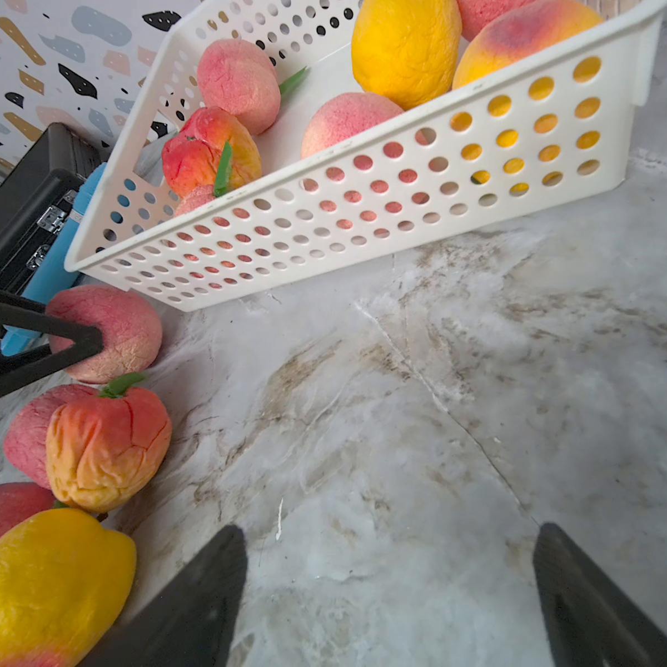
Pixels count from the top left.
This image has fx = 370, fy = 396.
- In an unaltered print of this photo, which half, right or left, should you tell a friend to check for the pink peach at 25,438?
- left
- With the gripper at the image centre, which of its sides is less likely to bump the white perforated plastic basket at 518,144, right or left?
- left
